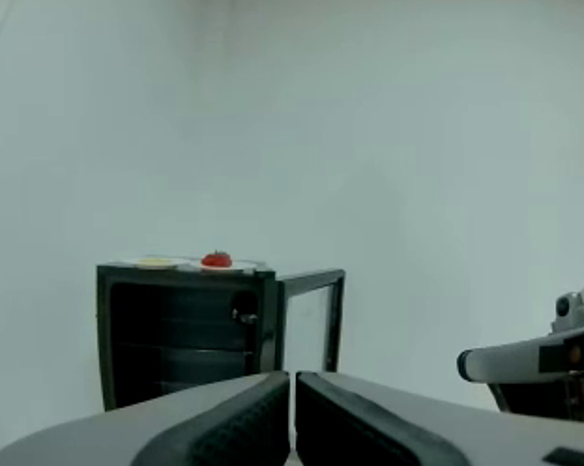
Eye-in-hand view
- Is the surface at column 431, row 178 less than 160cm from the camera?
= Yes
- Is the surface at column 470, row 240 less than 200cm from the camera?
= Yes
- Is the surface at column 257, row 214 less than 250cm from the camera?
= Yes
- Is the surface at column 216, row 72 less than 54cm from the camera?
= No
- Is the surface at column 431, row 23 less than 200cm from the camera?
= Yes
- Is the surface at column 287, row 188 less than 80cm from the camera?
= No
